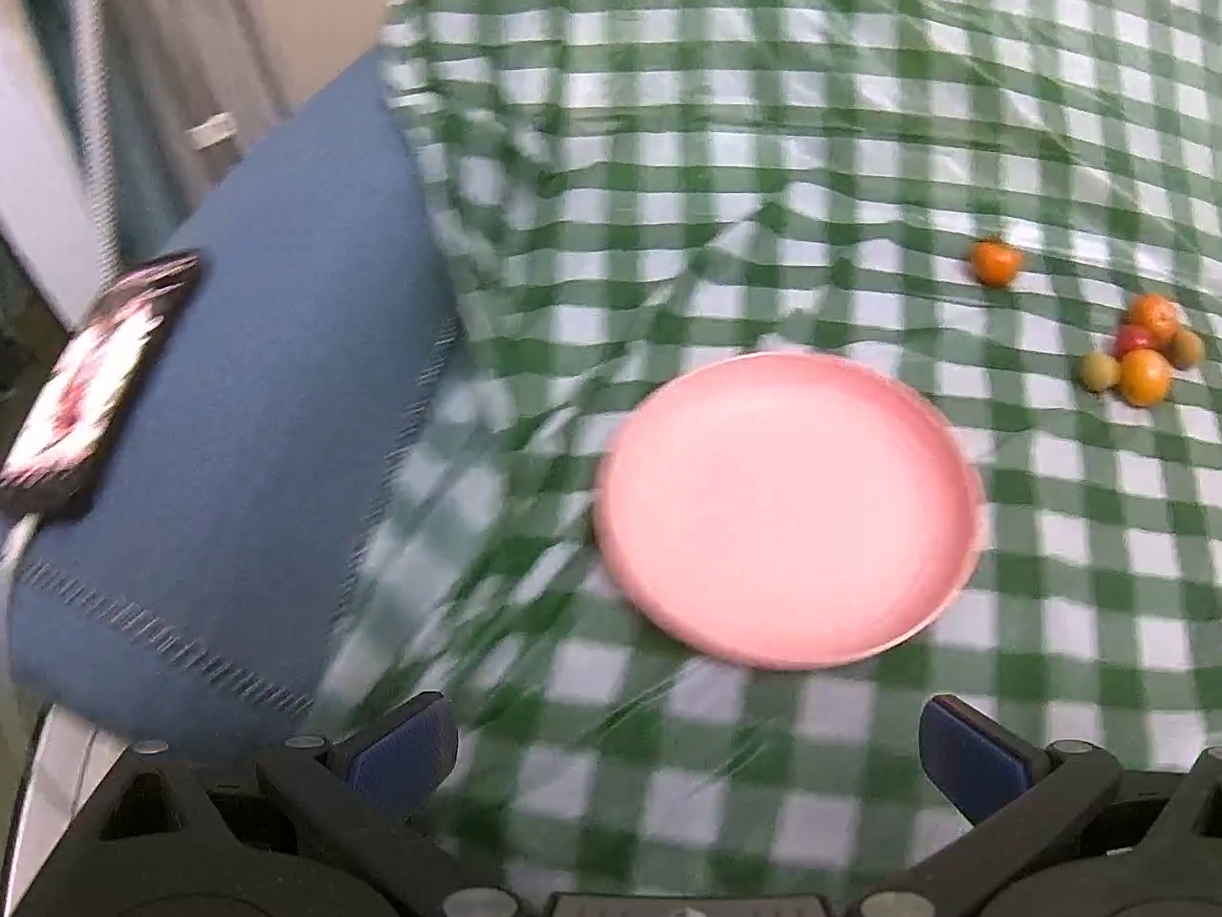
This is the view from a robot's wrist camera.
the pink plate est. width:
7.9 inches.
the pink plate at (x=788, y=508) to the green checked cloth at (x=698, y=128) dist:
13.8 inches.
range to the pink plate:
15.0 inches.
estimated depth of the green checked cloth:
20.5 inches.
